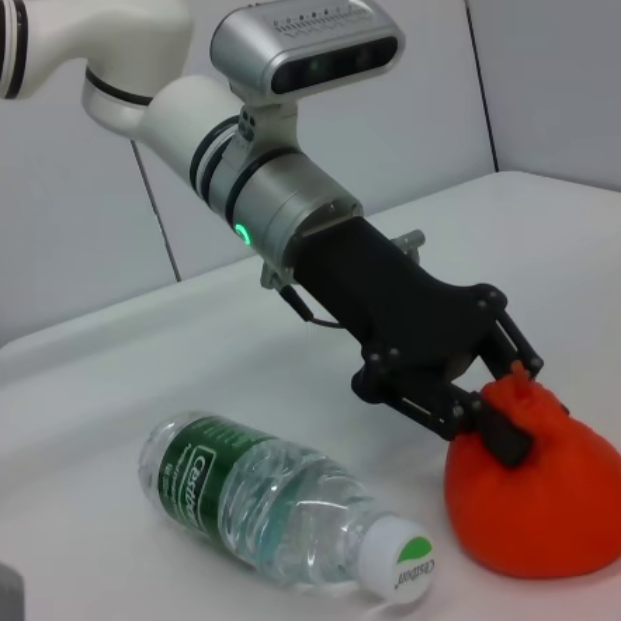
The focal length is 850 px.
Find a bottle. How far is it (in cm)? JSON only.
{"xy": [267, 498], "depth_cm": 38.6}
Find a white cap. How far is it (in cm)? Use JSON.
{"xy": [395, 564], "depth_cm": 34.4}
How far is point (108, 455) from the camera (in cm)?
58.0
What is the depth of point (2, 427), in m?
0.672
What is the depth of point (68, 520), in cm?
51.4
